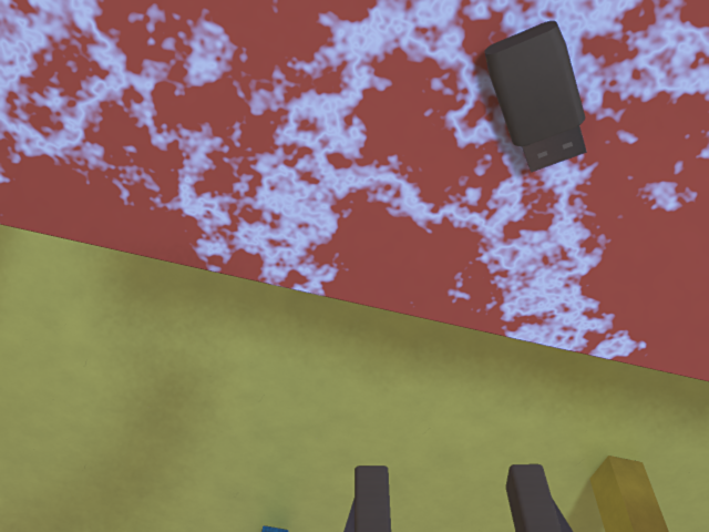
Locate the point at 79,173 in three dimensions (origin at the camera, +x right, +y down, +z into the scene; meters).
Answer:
(-0.084, -0.028, 0.198)

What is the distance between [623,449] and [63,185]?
146.0 centimetres

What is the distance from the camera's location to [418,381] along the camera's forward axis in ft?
4.31

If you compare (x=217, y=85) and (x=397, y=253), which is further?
(x=397, y=253)

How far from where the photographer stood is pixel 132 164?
0.20 meters

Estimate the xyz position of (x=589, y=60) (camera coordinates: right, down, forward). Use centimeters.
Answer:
(6.3, -5.5, 17.2)

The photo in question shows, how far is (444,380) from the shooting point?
1308 millimetres

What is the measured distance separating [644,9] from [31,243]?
1.16 metres

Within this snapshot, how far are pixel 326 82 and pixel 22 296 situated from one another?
1207 mm

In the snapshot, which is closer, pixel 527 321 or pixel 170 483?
pixel 527 321

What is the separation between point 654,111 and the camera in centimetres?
18.0

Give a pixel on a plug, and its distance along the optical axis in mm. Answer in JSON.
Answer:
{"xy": [538, 94], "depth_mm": 170}

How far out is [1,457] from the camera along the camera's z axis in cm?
151.5

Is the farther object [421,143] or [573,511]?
[573,511]

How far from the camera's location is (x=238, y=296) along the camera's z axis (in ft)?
3.91

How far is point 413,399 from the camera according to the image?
1.34 m

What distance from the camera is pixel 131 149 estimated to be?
0.19 m

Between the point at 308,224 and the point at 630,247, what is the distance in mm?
104
